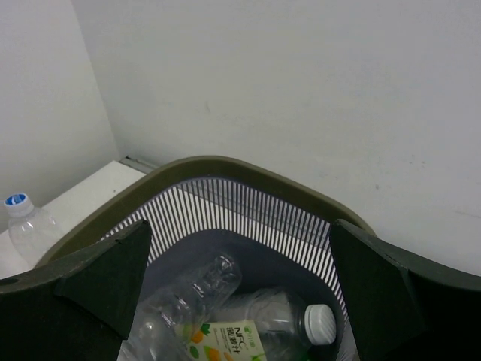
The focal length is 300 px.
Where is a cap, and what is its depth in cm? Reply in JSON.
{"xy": [319, 321], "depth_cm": 30.8}
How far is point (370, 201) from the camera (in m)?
0.586
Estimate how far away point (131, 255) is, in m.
0.123
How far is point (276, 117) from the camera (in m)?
0.596
